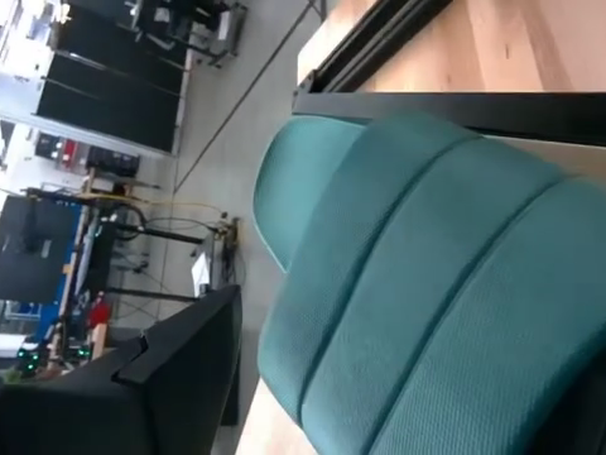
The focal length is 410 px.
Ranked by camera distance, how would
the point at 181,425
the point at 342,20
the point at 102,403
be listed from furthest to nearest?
the point at 342,20
the point at 181,425
the point at 102,403

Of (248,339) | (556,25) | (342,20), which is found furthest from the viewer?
(248,339)

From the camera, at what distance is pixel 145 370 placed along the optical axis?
0.06 meters

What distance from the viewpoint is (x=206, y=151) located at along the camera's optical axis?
14.398 ft

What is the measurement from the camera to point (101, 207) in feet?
9.61

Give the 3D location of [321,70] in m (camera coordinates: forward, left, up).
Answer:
(0.584, -0.027, 0.224)

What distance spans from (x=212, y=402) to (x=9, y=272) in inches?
126.09

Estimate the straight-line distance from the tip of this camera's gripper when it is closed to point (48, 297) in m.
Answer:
3.18

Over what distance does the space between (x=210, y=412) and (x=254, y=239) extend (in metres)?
2.83

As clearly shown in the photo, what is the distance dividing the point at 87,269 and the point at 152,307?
2.332 ft

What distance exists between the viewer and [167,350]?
69mm

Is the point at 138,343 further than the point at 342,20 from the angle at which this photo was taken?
No

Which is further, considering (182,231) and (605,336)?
(182,231)

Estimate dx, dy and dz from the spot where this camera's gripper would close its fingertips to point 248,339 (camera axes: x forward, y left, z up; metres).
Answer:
(2.545, 0.367, -0.704)

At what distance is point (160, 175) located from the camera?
207.18 inches

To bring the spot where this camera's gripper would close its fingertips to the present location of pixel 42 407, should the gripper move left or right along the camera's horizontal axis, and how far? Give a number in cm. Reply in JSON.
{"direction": "left", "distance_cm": 3.8}

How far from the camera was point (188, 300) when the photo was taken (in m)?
3.22

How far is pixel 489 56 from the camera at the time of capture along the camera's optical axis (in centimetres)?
35.0

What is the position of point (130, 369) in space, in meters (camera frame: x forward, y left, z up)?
(0.063, 0.026, -0.022)

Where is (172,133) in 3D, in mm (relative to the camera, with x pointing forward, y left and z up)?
(5229, 1649, 1188)

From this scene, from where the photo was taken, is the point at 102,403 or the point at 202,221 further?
the point at 202,221

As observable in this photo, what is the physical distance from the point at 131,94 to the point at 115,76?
26.0cm

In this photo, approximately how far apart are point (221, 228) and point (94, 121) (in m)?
2.68

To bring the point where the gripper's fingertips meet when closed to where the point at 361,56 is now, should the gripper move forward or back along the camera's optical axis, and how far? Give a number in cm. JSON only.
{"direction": "forward", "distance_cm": 40.2}

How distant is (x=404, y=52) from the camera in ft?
1.51

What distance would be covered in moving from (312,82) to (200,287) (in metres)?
2.81

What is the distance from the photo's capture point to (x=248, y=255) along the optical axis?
2927 millimetres
